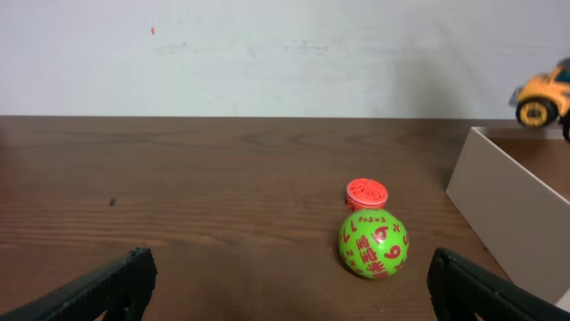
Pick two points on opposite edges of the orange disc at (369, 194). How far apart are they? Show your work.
Real span ≈ 5.2 cm
Opposite edges: (346, 194), (387, 194)
Span in pixels = 387 − 346 = 41 px
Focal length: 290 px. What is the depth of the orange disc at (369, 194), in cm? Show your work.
Distance from the camera = focal length × real span / span in pixels = 290 × 5.2 / 41 = 36.8 cm
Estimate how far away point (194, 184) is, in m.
0.41
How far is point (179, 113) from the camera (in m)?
0.61
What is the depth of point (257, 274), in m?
0.29
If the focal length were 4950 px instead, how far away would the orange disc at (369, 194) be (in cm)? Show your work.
Distance from the camera = focal length × real span / span in pixels = 4950 × 5.2 / 41 = 627.8 cm
